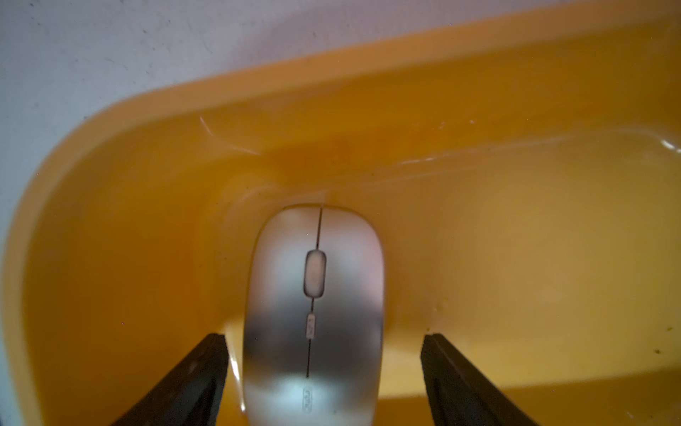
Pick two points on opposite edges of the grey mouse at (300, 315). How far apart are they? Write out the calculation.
True size ≈ 5.5 cm
Opposite edges: (245, 315), (383, 315)
Size in the image = 383 - 245 = 138 px
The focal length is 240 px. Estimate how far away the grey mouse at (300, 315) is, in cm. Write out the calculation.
Distance = focal length * true size / size in the image = 240 * 5.5 / 138 = 9.6 cm
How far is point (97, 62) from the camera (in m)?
0.117
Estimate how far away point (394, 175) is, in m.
0.109
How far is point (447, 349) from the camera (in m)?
0.086
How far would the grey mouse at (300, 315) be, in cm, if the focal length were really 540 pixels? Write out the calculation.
Distance = focal length * true size / size in the image = 540 * 5.5 / 138 = 21.5 cm
